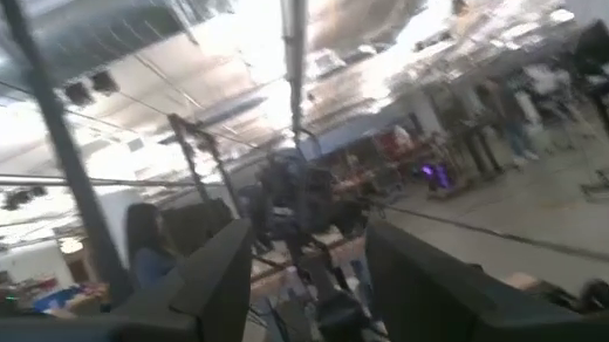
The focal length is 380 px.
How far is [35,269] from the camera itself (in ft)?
13.245

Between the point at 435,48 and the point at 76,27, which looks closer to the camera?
the point at 76,27

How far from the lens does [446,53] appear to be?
16.281 ft

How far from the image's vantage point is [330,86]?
4.941m

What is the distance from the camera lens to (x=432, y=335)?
0.072 meters

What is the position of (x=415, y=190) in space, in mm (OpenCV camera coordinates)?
(1426, 252, 5045)

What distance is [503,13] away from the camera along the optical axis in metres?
4.819

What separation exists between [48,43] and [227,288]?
2.947 m

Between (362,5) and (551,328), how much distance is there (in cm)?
443.3

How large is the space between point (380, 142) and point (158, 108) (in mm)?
2761

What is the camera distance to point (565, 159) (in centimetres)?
473.8

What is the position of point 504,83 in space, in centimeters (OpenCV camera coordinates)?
(247.3, -108.4, 489.5)

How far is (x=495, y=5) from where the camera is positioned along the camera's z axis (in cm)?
479.5

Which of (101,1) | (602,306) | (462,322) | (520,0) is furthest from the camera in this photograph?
(520,0)

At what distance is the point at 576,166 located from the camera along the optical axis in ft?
15.018

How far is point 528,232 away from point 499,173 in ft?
5.859

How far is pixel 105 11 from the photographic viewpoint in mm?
2290

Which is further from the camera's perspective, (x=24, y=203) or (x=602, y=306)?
(x=24, y=203)

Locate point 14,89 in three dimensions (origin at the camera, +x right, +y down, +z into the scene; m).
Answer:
(-2.067, -0.582, 2.556)

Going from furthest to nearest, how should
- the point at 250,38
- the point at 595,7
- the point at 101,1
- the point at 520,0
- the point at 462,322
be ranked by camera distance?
the point at 520,0, the point at 595,7, the point at 250,38, the point at 101,1, the point at 462,322

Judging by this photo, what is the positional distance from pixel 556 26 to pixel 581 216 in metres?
2.456

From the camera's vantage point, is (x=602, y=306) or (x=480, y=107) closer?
(x=602, y=306)

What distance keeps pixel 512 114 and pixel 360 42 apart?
6.900 feet
